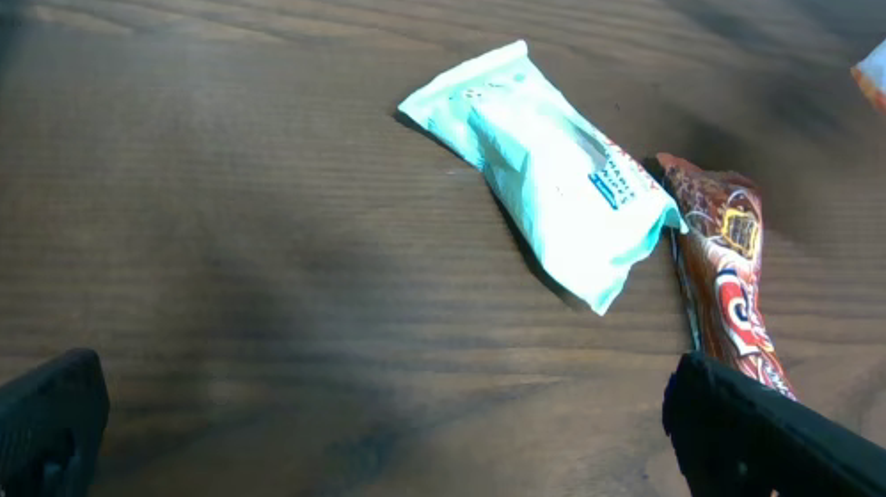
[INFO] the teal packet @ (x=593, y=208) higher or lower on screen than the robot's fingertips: higher
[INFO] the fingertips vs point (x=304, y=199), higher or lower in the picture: lower
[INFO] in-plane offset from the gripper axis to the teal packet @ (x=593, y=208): right by 3.3 in, down by 1.5 in
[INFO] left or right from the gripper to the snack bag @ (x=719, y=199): right
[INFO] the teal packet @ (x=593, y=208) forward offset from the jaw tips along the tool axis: 5.1 in
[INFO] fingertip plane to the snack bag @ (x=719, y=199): 6.0 in
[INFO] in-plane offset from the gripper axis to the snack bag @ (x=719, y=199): right by 5.9 in, down by 1.8 in
